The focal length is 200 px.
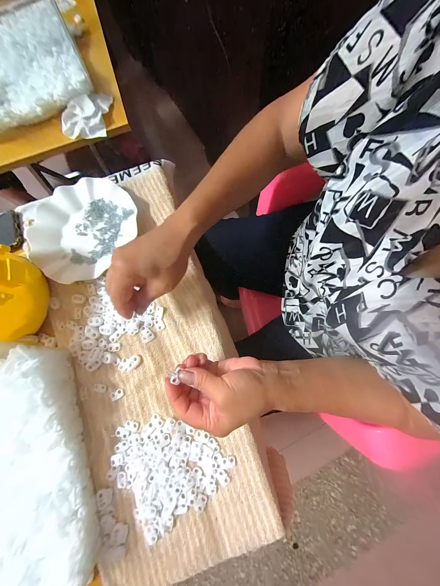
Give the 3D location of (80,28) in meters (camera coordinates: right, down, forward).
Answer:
(-0.353, -0.669, 0.505)

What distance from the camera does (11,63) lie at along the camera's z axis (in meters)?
0.427

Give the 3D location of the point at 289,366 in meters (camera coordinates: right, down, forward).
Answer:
(0.085, 0.090, 0.245)

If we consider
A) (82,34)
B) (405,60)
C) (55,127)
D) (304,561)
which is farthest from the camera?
(304,561)

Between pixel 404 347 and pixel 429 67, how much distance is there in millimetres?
205

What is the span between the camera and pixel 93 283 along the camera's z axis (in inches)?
12.77

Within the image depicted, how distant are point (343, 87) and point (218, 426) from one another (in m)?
0.341

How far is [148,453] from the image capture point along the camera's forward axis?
0.269 m

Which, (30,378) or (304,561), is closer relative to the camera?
(30,378)

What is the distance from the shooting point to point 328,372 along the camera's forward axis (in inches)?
9.82

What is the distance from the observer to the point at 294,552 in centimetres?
63.3

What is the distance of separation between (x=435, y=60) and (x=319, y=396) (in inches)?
11.55

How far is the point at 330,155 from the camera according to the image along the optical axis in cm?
22.5

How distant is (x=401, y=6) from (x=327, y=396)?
33.6cm

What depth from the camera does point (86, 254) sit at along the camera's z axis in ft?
1.125

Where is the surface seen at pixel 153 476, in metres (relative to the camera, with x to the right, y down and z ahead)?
(-0.087, 0.240, 0.261)

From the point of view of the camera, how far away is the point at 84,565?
0.216m

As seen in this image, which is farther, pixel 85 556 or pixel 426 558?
pixel 426 558

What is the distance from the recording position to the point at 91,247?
1.136ft

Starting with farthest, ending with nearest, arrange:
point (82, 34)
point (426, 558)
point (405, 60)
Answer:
1. point (426, 558)
2. point (82, 34)
3. point (405, 60)

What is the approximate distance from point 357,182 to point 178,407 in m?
0.284

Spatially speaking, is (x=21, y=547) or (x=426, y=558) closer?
(x=21, y=547)

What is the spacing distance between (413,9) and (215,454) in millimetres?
450
